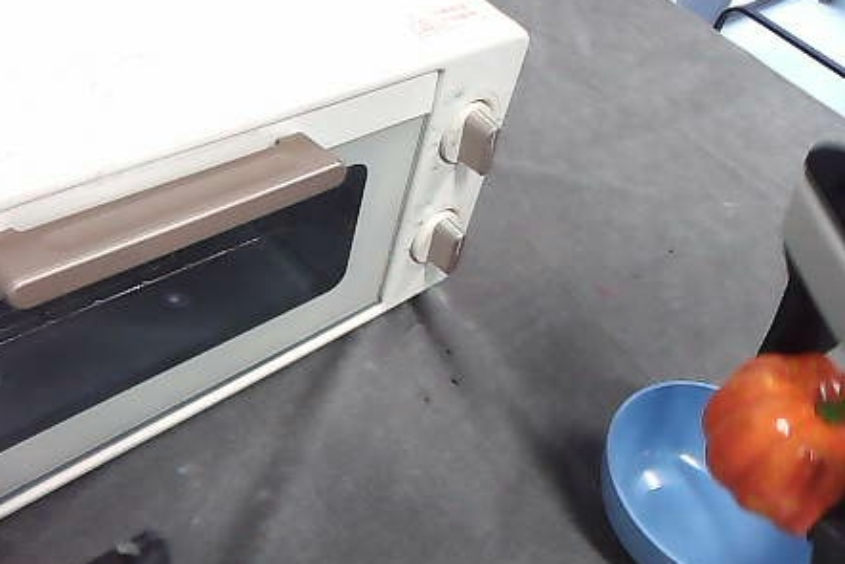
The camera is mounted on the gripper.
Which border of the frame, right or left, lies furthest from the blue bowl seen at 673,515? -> left
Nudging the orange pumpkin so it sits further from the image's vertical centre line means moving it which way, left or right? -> right
